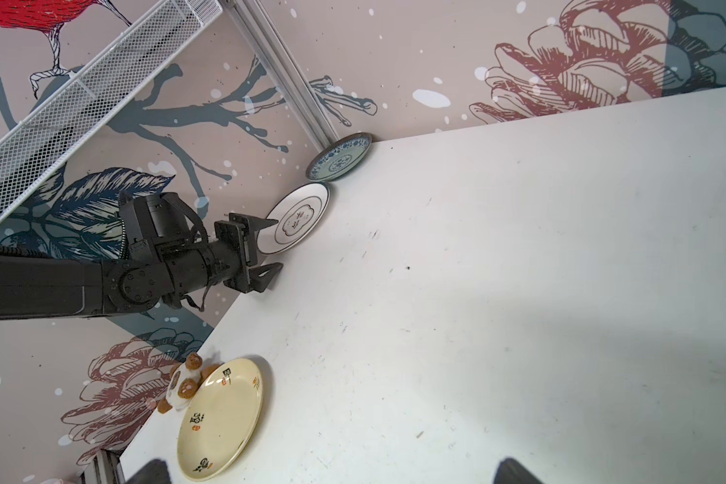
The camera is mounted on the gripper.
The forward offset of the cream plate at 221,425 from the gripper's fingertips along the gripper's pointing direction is 257 mm.
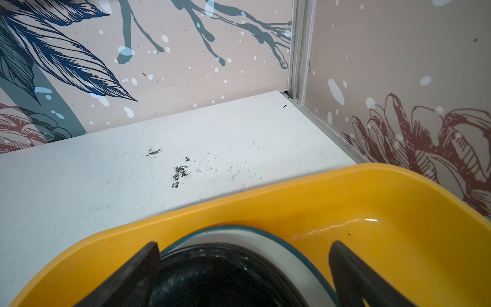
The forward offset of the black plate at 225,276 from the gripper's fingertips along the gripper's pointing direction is 14 mm.
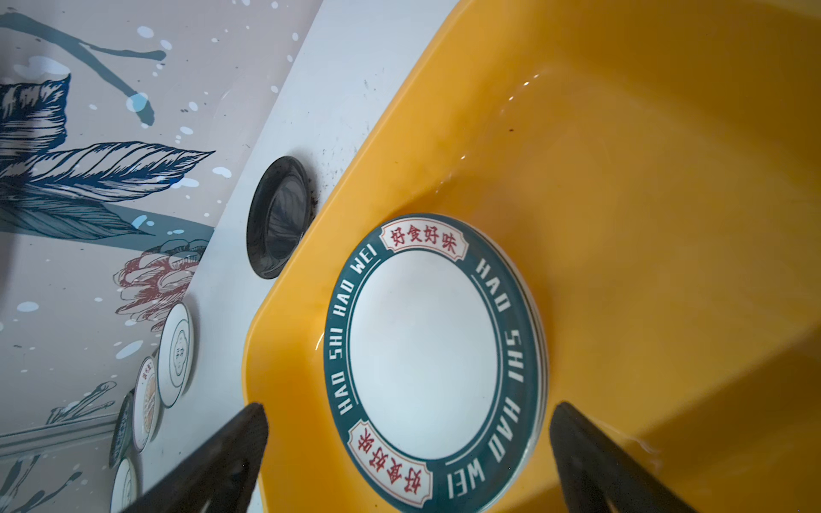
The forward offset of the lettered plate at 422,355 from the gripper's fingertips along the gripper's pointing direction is 94 mm.
